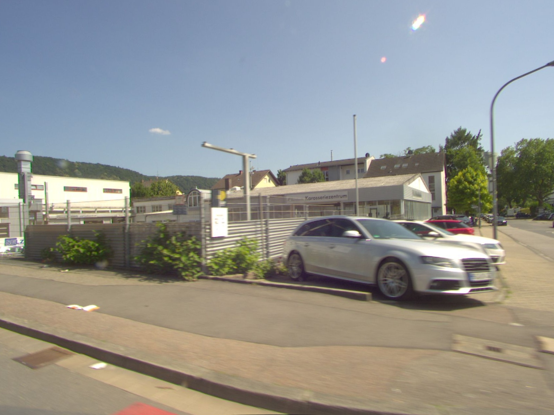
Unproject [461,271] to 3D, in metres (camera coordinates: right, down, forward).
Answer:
(2.62, 0.88, 4.84)

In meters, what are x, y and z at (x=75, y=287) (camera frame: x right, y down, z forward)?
(-4.03, 1.55, 6.72)

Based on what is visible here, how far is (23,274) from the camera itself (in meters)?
8.37

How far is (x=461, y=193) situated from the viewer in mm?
54509

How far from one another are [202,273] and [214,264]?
0.34m

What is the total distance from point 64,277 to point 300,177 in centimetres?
6130

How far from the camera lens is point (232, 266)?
7456 mm

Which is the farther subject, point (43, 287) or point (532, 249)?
point (532, 249)

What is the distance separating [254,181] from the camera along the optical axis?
7975cm

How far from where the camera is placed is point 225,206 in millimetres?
7366

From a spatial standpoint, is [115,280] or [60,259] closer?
[115,280]

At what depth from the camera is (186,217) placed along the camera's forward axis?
7.09 meters

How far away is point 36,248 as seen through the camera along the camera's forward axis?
10.3 meters

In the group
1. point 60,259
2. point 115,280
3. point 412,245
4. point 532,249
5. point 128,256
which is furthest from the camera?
point 532,249

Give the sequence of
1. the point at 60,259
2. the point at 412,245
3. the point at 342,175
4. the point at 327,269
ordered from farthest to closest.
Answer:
the point at 342,175 → the point at 60,259 → the point at 327,269 → the point at 412,245

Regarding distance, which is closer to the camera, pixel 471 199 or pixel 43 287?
pixel 43 287

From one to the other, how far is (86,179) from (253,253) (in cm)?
6878

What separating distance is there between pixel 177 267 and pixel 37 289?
2783mm

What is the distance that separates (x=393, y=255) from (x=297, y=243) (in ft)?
9.31

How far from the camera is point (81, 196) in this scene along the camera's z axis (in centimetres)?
6505

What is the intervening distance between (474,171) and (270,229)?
2741 inches

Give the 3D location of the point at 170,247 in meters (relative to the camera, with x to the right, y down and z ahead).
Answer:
(-2.29, 0.83, 7.29)

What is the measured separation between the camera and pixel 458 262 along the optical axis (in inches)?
193
